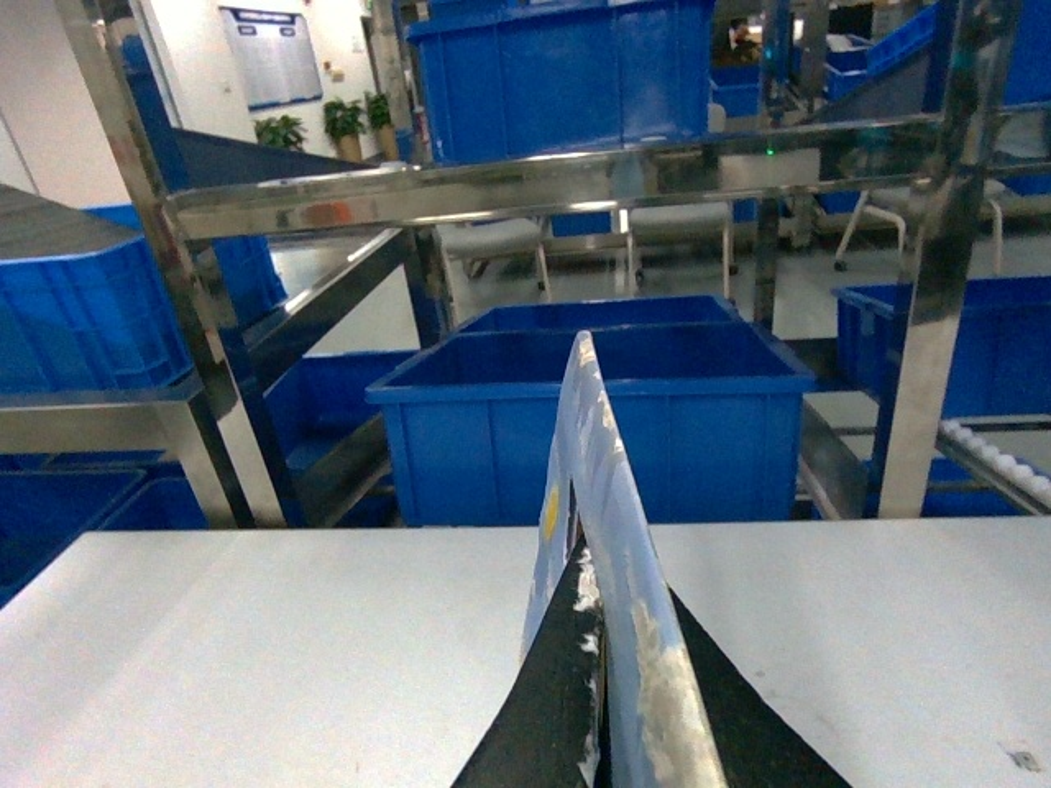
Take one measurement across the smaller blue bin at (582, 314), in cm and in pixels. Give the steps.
Real span ≈ 47.6 cm
Edge pixels: (468, 321), (733, 307)
Span in pixels = sqrt((733 - 468)^2 + (321 - 307)^2) = 265 px
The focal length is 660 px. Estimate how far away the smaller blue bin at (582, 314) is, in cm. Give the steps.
Depth = focal length * real span / span in pixels = 660 * 47.6 / 265 = 118.6 cm
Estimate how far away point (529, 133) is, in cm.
78.4
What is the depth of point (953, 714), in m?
0.442
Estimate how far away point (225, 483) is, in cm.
73.0
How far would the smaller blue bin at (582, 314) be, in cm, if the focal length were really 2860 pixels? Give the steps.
Depth = focal length * real span / span in pixels = 2860 * 47.6 / 265 = 513.7 cm
